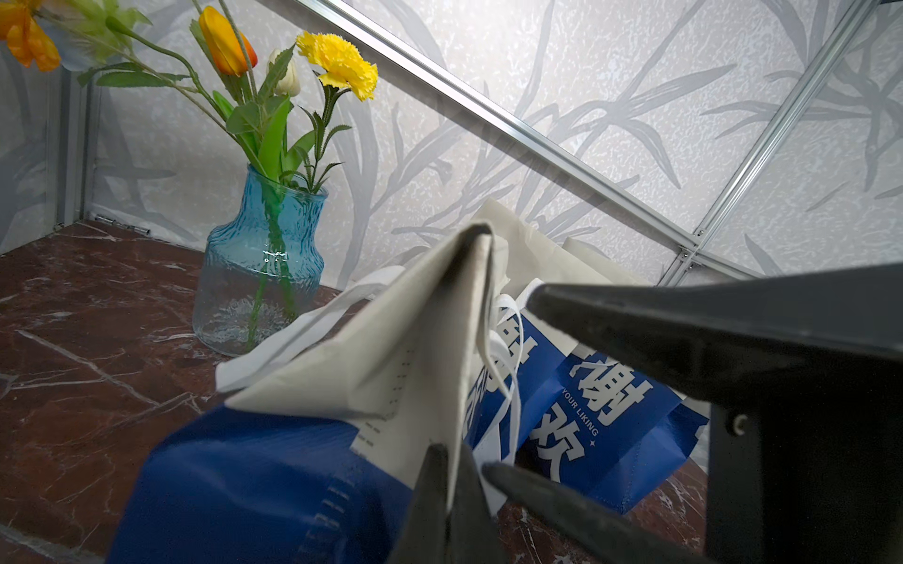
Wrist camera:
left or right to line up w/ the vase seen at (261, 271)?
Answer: left
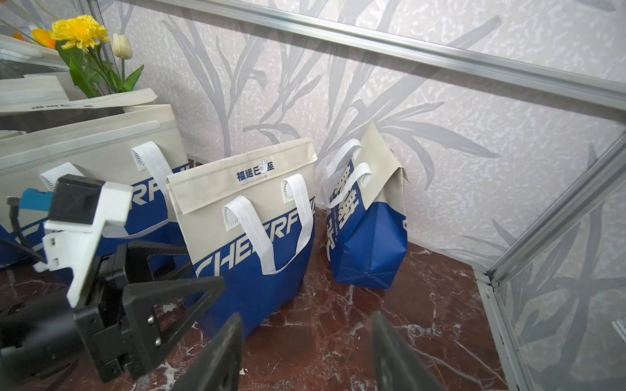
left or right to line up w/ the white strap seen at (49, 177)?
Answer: left
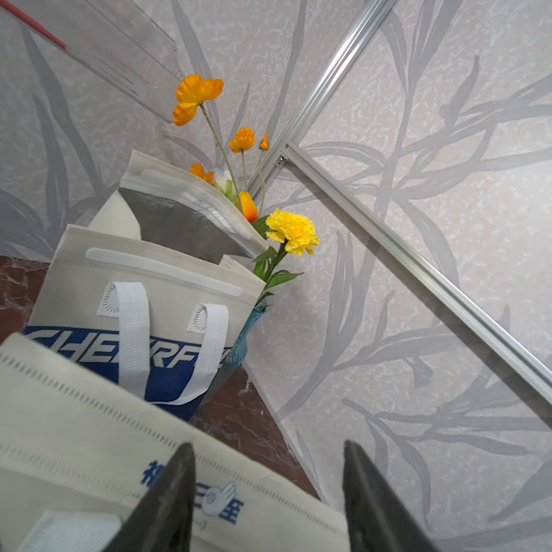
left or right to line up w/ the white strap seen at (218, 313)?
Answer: left
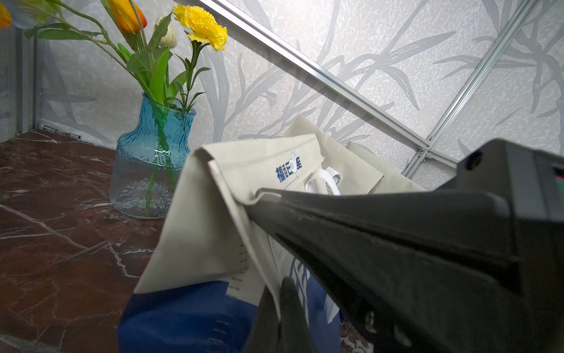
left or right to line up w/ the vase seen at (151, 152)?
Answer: left
